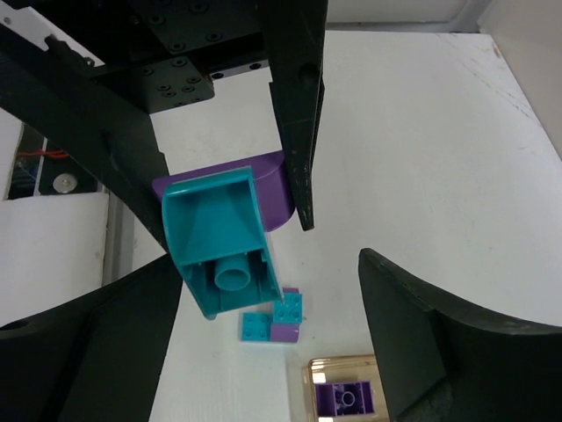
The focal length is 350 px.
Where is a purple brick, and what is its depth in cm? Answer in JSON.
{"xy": [284, 333], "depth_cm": 38.5}
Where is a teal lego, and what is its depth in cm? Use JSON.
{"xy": [213, 229], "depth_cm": 12.3}
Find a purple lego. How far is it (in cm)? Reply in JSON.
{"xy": [342, 399], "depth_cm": 35.3}
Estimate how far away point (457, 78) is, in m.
0.648
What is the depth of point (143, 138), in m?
0.172
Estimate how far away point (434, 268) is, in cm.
47.4
